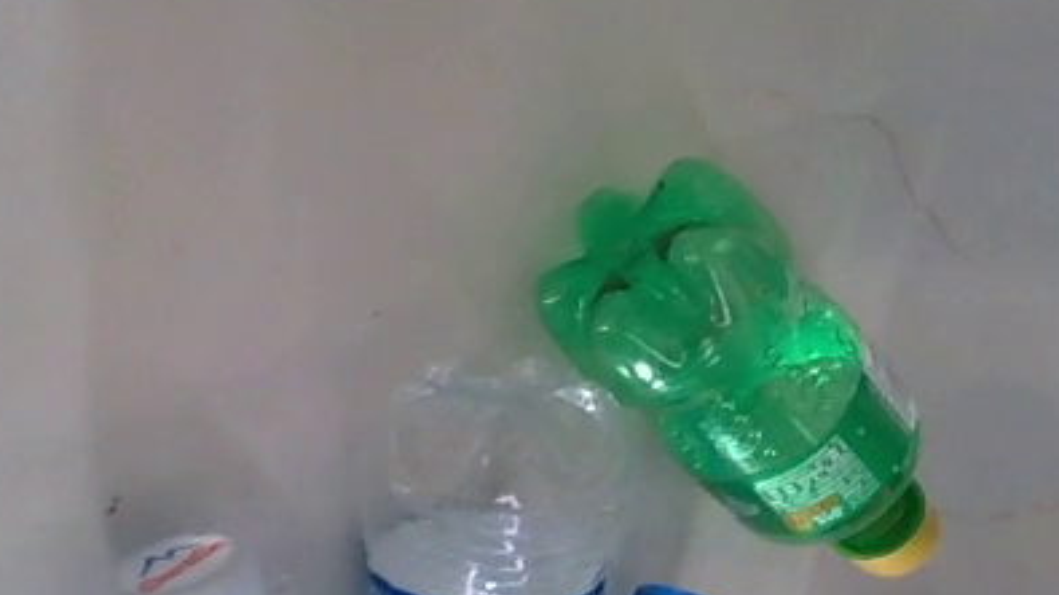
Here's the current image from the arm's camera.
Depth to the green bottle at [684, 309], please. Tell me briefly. Approximately 250 millimetres.
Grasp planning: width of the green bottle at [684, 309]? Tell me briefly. 55 millimetres wide.
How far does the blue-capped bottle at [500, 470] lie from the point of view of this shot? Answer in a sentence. I'd say 224 millimetres.
